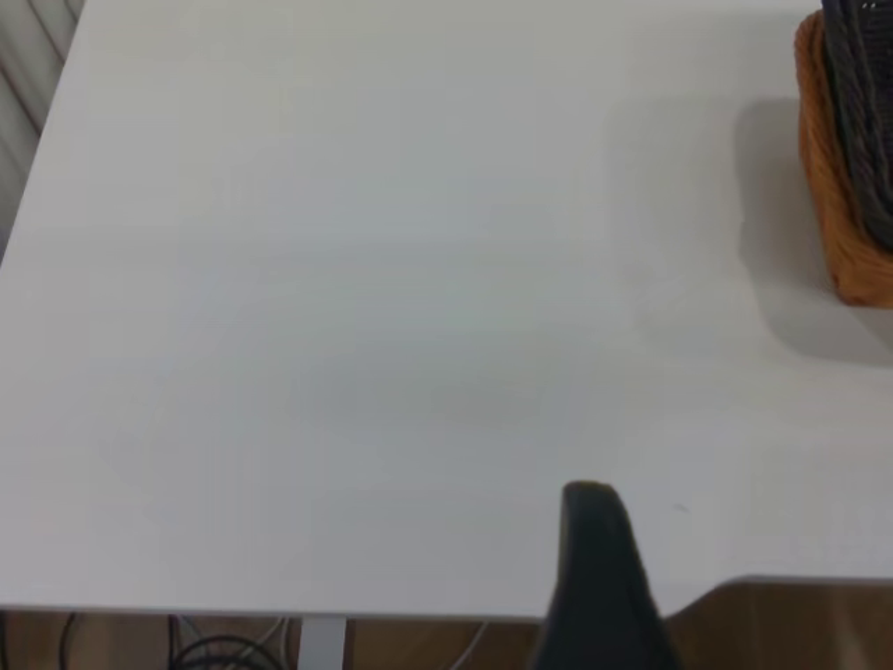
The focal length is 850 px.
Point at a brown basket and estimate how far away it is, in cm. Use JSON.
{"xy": [860, 265], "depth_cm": 49.6}
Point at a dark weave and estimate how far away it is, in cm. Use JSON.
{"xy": [857, 27], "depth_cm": 46.7}
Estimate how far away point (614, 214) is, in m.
0.568
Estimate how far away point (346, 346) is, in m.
0.526
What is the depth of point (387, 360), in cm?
52.2
